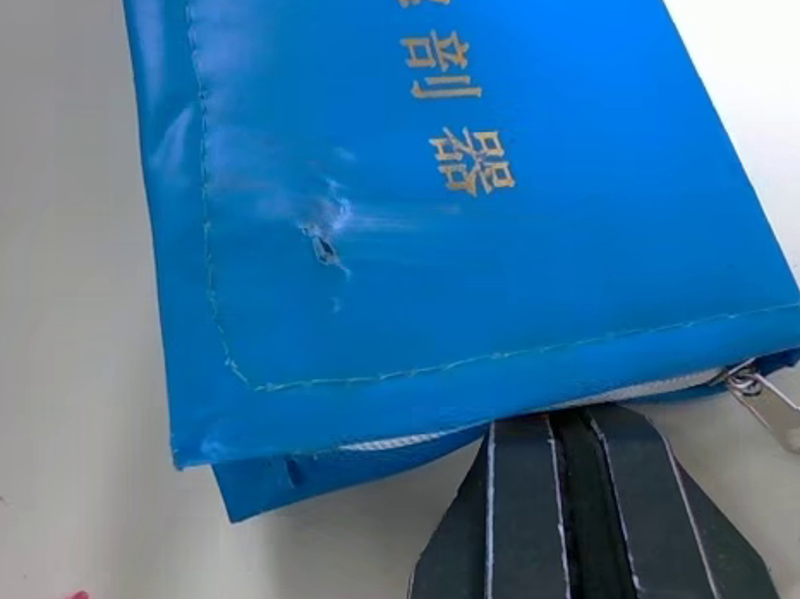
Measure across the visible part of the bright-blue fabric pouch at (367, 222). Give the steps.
Real span ~ 8.9 cm
Edge pixels: (155, 245), (747, 181)
Span in the image = sqrt((747 - 155)**2 + (245 - 181)**2) = 595 px
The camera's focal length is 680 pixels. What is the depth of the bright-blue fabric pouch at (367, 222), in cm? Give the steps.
Distance from the camera = focal length * real span / span in the image = 680 * 8.9 / 595 = 10.2 cm
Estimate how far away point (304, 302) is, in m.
0.087
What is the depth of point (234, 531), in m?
0.093
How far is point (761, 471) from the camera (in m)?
0.103
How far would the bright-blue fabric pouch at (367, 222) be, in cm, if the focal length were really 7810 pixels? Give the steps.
Distance from the camera = focal length * real span / span in the image = 7810 * 8.9 / 595 = 116.8 cm
